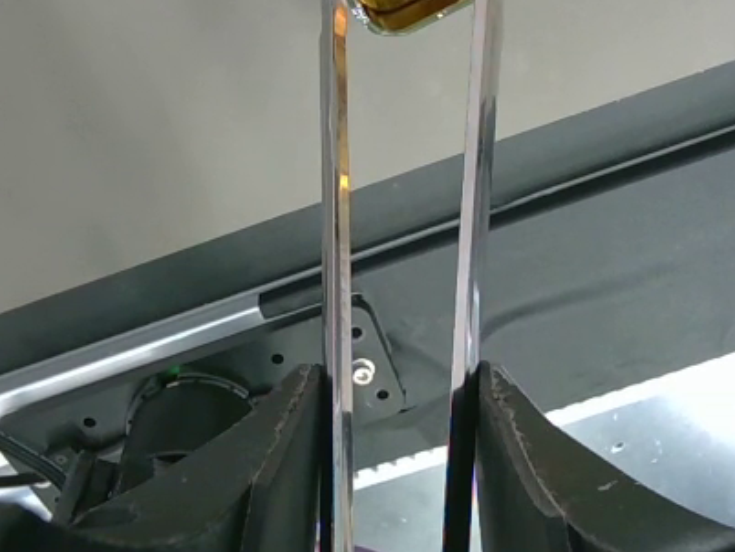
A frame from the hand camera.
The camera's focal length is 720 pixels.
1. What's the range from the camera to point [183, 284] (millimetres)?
344 mm
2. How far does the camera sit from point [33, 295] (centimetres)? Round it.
33 cm
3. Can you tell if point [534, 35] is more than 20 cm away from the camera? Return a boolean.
true
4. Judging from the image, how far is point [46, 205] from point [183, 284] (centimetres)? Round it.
7 cm
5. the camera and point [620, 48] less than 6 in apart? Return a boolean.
false
